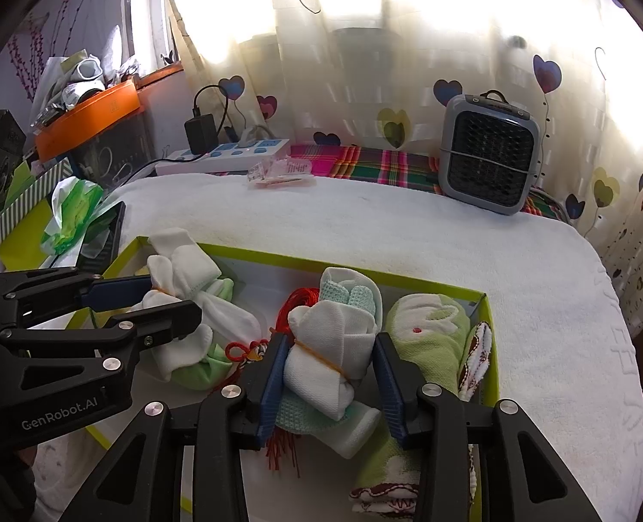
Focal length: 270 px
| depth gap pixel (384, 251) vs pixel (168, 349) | 10 cm |
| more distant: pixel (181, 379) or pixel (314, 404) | pixel (181, 379) |
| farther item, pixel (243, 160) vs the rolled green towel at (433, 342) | pixel (243, 160) |
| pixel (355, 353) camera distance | 10 cm |
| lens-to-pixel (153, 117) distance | 46 cm |
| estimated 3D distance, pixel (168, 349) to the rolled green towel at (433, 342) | 13 cm |
